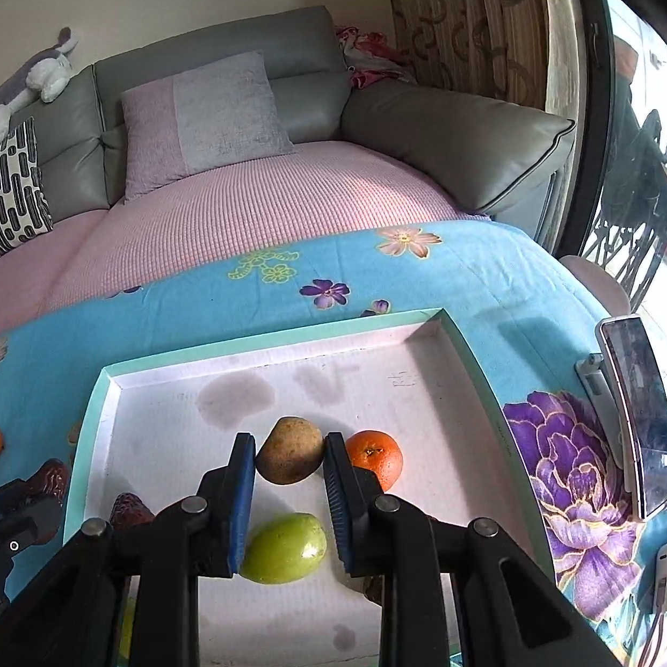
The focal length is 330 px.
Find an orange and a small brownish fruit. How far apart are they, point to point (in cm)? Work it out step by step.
Orange: at (371, 450), depth ≈ 17.5 cm
Small brownish fruit: at (291, 452), depth ≈ 11.0 cm
Offset across the image ≈ 5.0 cm
Depth offset = 17.5 − 11.0 = 6.5 cm
Distance = √(offset across the image² + depth offset²) = √(5.0² + 6.5²) = 8.2 cm
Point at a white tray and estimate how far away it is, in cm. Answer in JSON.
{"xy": [162, 421], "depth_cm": 24.7}
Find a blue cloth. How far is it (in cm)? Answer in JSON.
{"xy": [527, 319], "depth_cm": 25.4}
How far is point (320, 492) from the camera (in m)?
0.196
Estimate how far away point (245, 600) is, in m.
0.156
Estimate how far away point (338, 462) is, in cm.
10.1
